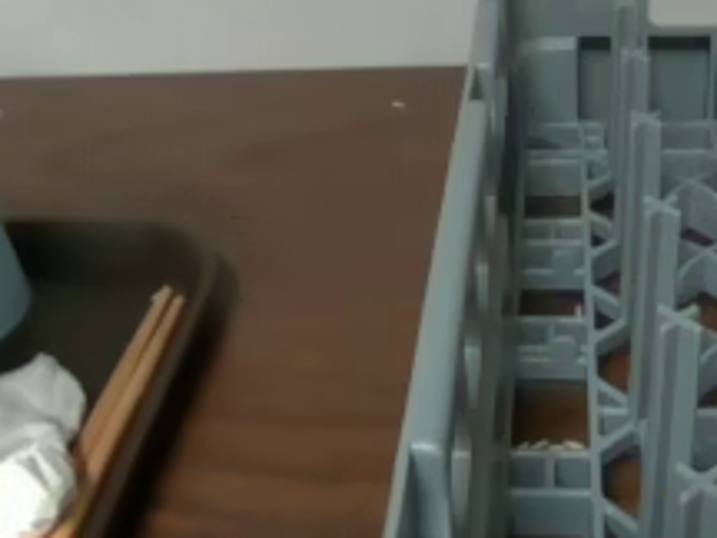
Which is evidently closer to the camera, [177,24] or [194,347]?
[194,347]

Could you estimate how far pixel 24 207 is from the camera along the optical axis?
51.6 centimetres

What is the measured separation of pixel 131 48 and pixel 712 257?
1.249ft

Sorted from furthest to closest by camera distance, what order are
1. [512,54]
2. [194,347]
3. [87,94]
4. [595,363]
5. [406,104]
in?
[87,94], [406,104], [512,54], [194,347], [595,363]

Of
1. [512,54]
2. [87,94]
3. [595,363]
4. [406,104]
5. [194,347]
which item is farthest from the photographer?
[87,94]

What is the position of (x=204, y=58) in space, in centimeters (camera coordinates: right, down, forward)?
(-8.9, -12.4, 63.4)

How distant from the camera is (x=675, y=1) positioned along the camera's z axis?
536 millimetres

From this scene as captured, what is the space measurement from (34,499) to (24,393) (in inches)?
2.35

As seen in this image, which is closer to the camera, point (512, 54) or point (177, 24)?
point (512, 54)

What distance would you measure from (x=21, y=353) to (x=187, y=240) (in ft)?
0.267

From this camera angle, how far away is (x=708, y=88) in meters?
0.472

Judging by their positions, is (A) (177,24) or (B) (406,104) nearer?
(B) (406,104)

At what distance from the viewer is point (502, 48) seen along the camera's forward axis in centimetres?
41.2

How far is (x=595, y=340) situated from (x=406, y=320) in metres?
0.080

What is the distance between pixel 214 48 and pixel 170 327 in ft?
0.873

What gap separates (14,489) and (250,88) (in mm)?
340

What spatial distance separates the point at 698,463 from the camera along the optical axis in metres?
0.315

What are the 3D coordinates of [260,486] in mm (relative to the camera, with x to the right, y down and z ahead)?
(-30, 67, 345)

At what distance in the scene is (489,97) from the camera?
0.344 meters

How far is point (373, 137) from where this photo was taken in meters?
0.544

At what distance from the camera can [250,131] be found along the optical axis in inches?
22.25

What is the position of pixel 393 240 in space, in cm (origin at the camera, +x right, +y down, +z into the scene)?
(1.6, -1.3, 45.9)

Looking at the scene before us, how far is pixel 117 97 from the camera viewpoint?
61.5cm
